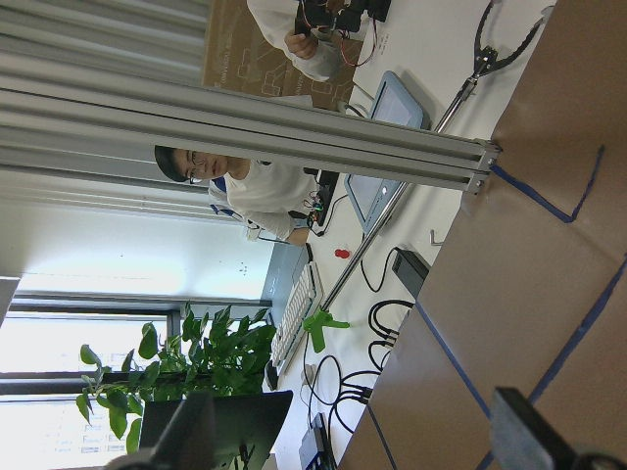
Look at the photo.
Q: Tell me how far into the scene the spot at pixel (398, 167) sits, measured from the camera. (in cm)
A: The spot at pixel (398, 167) sits about 53.6 cm away.
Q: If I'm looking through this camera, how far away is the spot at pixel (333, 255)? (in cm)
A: About 121.6 cm from the camera.
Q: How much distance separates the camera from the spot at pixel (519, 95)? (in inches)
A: It's roughly 21.4 in from the lens.
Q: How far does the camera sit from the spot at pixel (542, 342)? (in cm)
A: That's 48.7 cm.
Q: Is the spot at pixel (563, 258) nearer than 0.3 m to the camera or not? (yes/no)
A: No.
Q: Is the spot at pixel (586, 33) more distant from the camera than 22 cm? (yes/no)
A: Yes.
